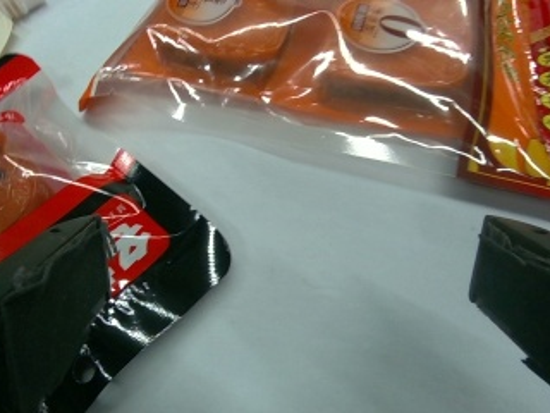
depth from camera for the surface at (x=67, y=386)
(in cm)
Roughly 11.2 cm.
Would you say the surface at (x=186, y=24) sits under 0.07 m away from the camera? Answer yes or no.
no
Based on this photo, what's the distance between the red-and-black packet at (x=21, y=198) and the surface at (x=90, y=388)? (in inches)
Approximately 2.8 in.
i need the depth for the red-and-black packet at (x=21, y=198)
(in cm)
The camera is 13.2 cm from the red-and-black packet at (x=21, y=198).
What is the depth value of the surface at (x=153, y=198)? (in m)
About 0.140 m.
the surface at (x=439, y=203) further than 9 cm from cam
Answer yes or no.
yes
